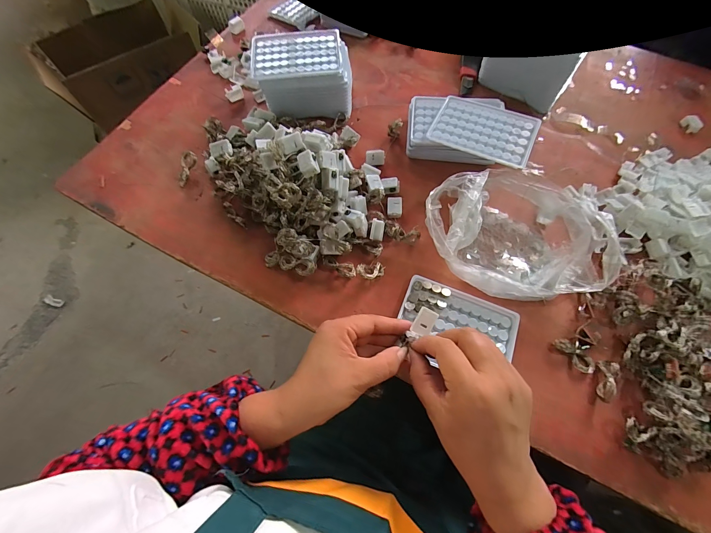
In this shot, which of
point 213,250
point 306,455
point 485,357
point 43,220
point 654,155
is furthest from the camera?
point 43,220

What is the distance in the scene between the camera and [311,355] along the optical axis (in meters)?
0.269

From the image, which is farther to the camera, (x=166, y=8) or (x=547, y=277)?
(x=166, y=8)

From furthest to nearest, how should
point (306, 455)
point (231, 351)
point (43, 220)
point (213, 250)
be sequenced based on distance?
point (43, 220) → point (231, 351) → point (213, 250) → point (306, 455)

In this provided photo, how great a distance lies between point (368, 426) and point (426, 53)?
0.616 m

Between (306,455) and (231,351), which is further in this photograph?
(231,351)

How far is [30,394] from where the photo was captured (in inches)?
31.44

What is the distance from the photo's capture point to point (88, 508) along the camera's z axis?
173 millimetres

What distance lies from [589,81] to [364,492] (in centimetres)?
69.4

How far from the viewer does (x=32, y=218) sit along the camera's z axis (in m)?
0.995

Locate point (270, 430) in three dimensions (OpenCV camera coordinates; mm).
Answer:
(-67, 131, 244)

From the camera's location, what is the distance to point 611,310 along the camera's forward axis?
36.3 centimetres

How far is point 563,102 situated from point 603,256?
313 millimetres

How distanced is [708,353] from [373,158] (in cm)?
43.5

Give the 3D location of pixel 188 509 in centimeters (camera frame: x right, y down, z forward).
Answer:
(-10.5, 15.2, 19.1)

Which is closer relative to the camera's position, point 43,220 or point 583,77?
point 583,77

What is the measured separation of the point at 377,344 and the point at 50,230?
4.192 ft

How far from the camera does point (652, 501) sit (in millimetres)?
293

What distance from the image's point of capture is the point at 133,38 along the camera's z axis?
41.92 inches

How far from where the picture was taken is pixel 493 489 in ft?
0.731

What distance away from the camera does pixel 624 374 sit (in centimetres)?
34.1

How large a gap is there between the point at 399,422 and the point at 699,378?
323 millimetres

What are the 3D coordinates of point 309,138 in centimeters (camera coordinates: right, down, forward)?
(-5.4, -14.9, 35.5)
